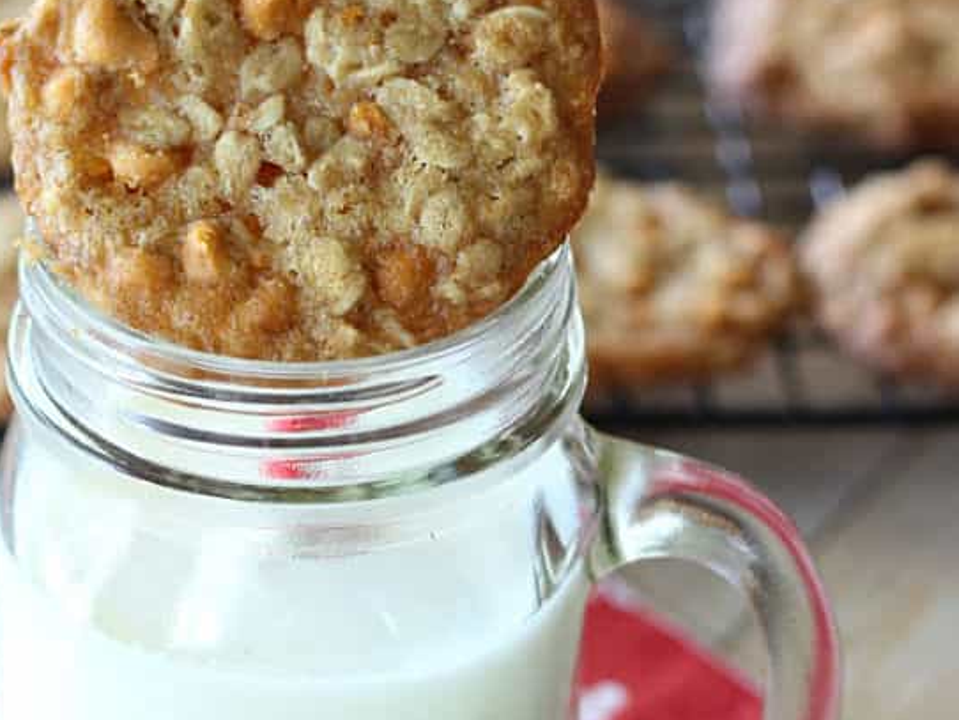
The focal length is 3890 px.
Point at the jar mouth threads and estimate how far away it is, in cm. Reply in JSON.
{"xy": [298, 398], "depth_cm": 49.3}
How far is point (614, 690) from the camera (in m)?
0.667
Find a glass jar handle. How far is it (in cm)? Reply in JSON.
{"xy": [790, 708], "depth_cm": 56.3}
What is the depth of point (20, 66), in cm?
49.7
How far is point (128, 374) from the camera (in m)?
0.502
